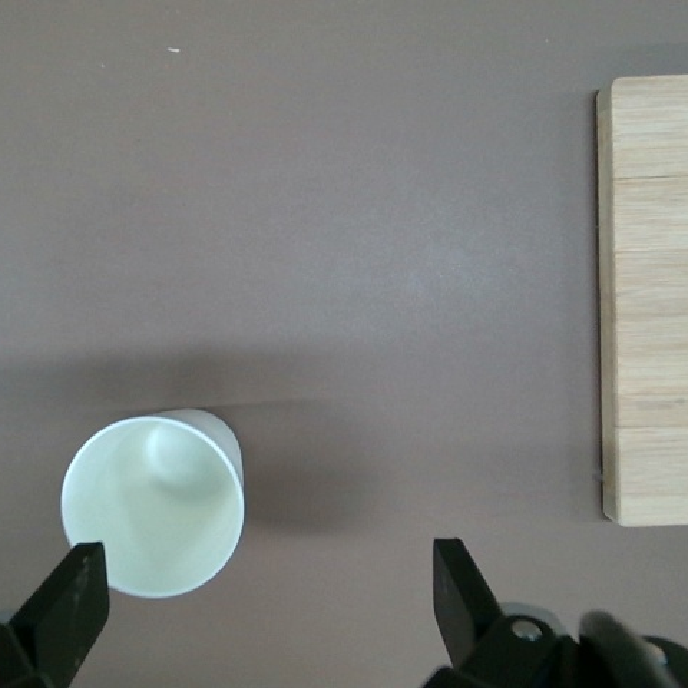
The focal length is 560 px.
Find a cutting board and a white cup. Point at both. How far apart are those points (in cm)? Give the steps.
Cutting board: at (680, 136), depth: about 28.6 cm
White cup: at (154, 480), depth: about 30.6 cm
Gap in the image plane: about 33.4 cm
Depth gap = 30.6 - 28.6 = 2.0 cm
Distance = sqrt(gap in the image plane^2 + depth gap^2) = sqrt(33.4^2 + 2.0^2) = 33.5 cm
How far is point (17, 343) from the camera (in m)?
0.30
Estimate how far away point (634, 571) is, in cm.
31.3
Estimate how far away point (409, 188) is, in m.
0.30
